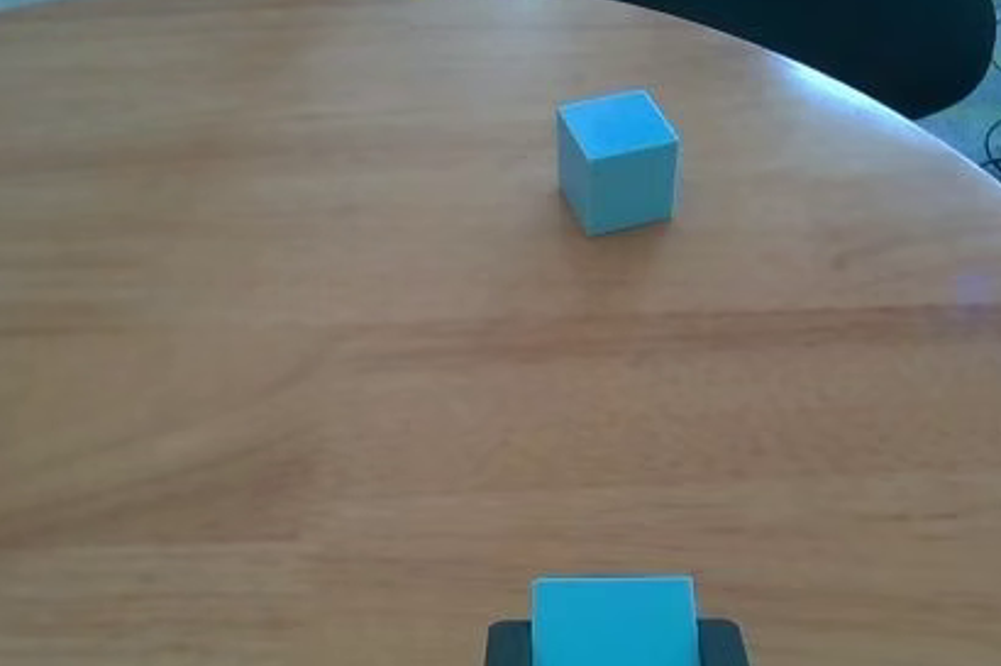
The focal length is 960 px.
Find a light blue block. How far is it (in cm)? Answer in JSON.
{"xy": [618, 147], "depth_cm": 28.9}
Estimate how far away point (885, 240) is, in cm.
30.4
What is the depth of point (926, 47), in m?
1.022
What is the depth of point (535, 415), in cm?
26.0
